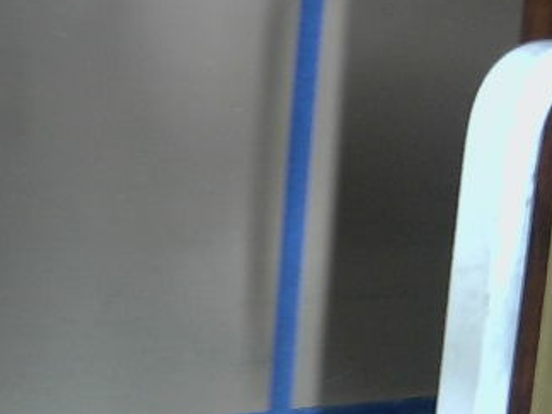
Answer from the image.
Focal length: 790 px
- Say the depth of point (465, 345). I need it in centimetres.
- roughly 15.9 cm
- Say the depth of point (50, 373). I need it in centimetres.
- roughly 26.7 cm
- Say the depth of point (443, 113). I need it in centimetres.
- roughly 32.4 cm
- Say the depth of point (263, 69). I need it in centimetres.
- roughly 28.4 cm
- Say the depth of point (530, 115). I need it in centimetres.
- roughly 14.7 cm
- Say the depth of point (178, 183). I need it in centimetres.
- roughly 27.7 cm
